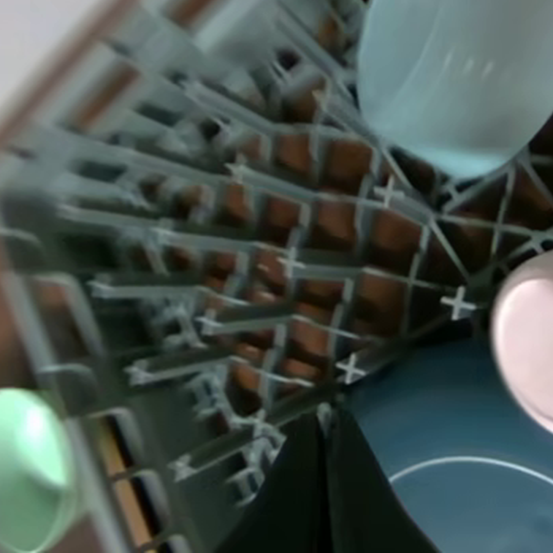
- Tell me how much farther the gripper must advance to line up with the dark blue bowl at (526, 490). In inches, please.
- 2.2 inches
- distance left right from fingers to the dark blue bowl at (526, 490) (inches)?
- 2.9 inches right
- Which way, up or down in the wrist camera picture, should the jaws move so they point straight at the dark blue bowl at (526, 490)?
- down
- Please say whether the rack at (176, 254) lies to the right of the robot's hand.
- no
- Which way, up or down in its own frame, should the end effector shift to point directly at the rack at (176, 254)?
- down
